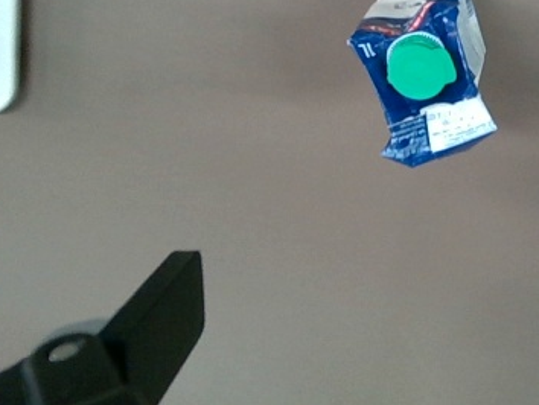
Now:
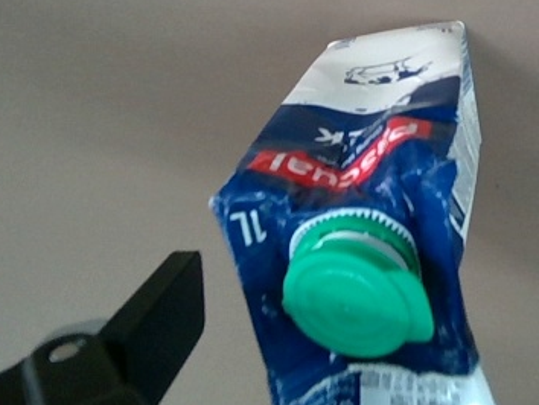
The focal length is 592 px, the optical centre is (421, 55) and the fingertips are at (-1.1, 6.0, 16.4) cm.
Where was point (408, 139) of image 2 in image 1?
[435, 3]
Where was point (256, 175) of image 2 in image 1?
[366, 31]
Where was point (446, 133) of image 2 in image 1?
[454, 5]
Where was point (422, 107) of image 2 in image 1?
out of view
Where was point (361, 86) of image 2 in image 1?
[405, 8]
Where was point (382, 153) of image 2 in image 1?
[423, 15]
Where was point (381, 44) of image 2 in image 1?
out of view
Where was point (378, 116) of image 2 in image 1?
[418, 10]
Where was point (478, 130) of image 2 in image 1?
[482, 42]
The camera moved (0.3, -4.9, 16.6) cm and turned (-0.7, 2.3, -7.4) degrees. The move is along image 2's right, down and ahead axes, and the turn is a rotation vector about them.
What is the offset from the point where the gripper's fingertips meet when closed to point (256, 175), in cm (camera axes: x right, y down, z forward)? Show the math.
Same point in image 1: (366, 31)
Lens distortion: small
Corrected for the turn = (366, 31) rotated by (0.7, -2.3, 7.4) degrees = (346, 15)
Parallax in y = 15 - 175 = -160 px
Pixels from centre = 15 - 55 = -40 px
Depth = (focal length × move down - pixels from centre × move ahead) / parallax = (592 × (-4.9) - (-40) × 16.6) / (-160) = (-2900.8 - (-664)) / (-160) = -2236.8 / (-160) = 14.0 cm
Right of the camera = (x - centre x) × depth / focal length = (256 - 421) × 14.0 / 592 = -3.9 cm
Down from the camera = (y - centre y) × depth / focal length = (175 - 55) × 14.0 / 592 = 2.8 cm
Offset = (right, down, depth) - fingertips = (-3.9, 2.8, 14.0) - (-1.1, 6.0, 16.4) = (-2.8, -3.2, -2.4) cm
Between the fingers? no
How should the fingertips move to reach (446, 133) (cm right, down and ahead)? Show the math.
Same point in image 1: (454, 5)
Lens distortion: small
Corrected for the turn = (454, 5) rotated by (0.7, -2.3, 7.4) degrees = (437, 1)
Parallax in y = 1 - 133 = -132 px
Pixels from centre = 1 - 55 = -54 px
Depth = (focal length × move down - pixels from centre × move ahead) / parallax = (592 × (-4.9) - (-54) × 16.6) / (-132) = (-2900.8 - (-896.4)) / (-132) = -2004.4 / (-132) = 15.2 cm
Right of the camera = (x - centre x) × depth / focal length = (446 - 421) × 15.2 / 592 = 0.6 cm
Down from the camera = (y - centre y) × depth / focal length = (133 - 55) × 15.2 / 592 = 2.0 cm
Offset = (right, down, depth) - fingertips = (0.6, 2.0, 15.2) - (-1.1, 6.0, 16.4) = (1.7, -4.0, -1.2) cm
Between the fingers? no
